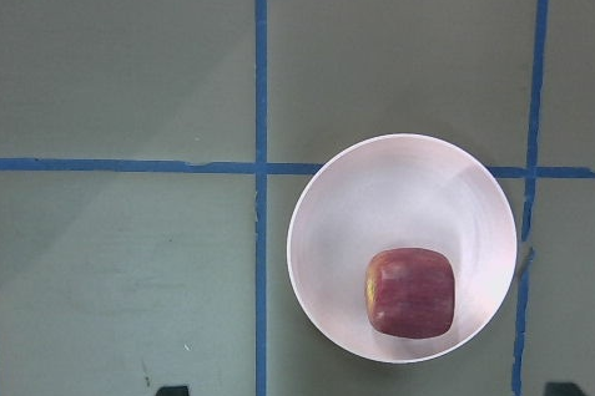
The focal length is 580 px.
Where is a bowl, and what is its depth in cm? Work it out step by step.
Position in the image: (394, 192)
Endpoints: (287, 249), (517, 249)
Span in the image = 517 - 287 = 230 px
Actual span ≈ 19.5 cm
Distance from the camera = focal length * actual span / span in the image = 580 * 19.5 / 230 = 49.2 cm
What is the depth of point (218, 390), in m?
0.526
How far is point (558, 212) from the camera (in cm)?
52.2
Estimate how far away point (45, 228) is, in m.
0.495
